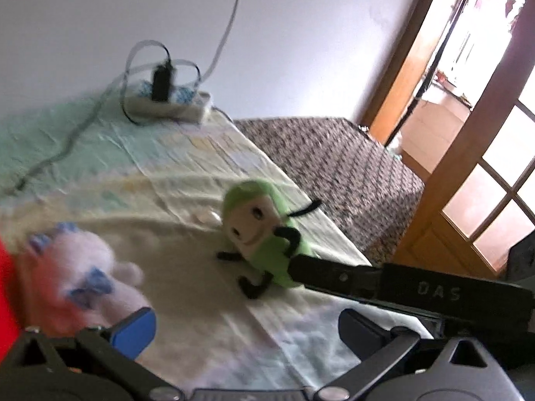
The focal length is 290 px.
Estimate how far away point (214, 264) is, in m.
0.312
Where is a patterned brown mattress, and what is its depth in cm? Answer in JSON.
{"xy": [371, 195], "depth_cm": 74.4}
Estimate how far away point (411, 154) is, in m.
2.074
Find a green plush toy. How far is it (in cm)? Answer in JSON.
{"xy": [257, 220], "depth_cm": 28.4}
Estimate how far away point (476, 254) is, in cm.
102.0
